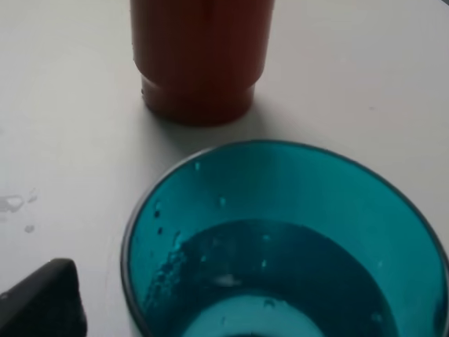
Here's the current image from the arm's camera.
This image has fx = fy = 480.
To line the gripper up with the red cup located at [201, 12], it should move 2.3 centimeters to the left and 4.6 centimeters up.
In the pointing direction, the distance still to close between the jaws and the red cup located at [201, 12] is 13.8 centimeters.
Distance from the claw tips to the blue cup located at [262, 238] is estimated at 2.9 centimeters.
